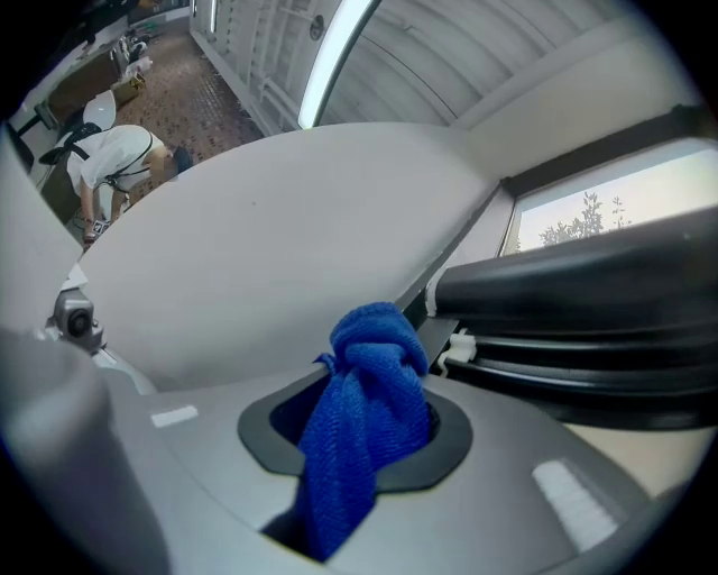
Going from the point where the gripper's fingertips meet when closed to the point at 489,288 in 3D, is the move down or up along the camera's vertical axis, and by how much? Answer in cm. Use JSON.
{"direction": "up", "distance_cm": 5.0}

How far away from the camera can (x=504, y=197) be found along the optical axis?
1.457ft

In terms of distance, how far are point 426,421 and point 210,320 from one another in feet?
0.600

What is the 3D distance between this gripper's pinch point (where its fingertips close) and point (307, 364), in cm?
7.4

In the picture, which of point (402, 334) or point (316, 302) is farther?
point (316, 302)

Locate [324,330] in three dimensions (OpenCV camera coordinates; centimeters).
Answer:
(-3.6, 4.9, 17.2)

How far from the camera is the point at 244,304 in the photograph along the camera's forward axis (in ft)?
0.464

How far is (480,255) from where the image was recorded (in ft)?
0.887

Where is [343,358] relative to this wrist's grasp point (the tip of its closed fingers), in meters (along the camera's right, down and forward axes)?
(-0.001, -0.013, -0.021)

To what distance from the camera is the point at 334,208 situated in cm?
19.9

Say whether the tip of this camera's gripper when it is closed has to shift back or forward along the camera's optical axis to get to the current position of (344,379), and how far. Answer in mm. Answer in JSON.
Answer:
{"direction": "back", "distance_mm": 26}

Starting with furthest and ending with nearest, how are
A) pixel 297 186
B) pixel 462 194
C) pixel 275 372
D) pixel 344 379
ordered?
pixel 462 194, pixel 297 186, pixel 275 372, pixel 344 379

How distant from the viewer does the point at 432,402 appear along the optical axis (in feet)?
0.211

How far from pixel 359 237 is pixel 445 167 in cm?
34.9

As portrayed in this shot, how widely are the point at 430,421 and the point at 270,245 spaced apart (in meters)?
0.189

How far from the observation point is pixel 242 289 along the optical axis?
5.64 inches

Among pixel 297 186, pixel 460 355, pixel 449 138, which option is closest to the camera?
pixel 460 355

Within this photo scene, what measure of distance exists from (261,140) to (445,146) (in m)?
0.492

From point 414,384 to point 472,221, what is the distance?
342 mm

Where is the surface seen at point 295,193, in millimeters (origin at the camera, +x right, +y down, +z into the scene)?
(-75, -106, 179)

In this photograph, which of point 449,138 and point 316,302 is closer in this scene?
point 316,302

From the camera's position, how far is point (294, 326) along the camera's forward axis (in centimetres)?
15.9

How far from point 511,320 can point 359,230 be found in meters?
0.181

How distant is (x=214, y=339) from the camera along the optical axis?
0.124 meters

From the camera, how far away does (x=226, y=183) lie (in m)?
0.144

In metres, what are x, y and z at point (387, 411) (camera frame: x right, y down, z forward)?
(0.014, 0.064, 0.073)

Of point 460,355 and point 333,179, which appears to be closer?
point 460,355
